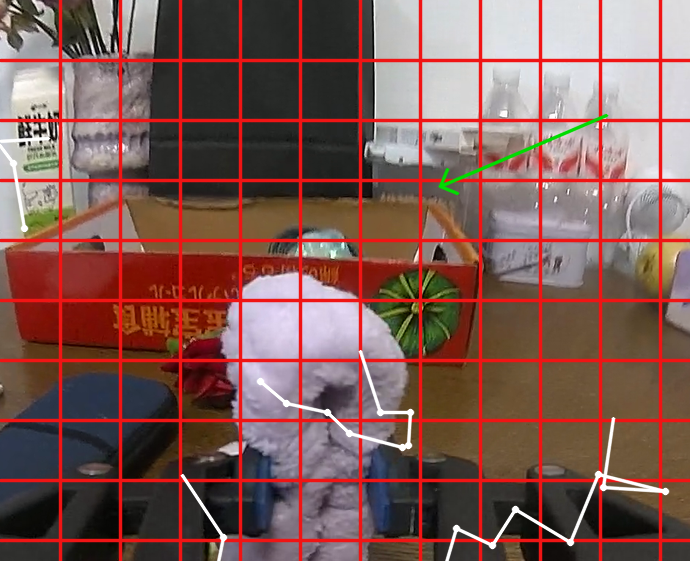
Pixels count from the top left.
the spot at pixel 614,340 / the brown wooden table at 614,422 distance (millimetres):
133
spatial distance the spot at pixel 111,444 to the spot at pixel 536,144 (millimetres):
535
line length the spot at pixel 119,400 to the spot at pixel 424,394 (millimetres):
174
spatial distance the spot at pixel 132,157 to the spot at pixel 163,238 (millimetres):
133
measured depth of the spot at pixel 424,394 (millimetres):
317
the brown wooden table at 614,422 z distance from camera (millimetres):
285
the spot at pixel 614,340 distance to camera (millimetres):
400
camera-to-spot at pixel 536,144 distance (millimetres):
579
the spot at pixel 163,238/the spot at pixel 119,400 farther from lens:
spot at pixel 163,238
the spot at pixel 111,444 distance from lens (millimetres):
209
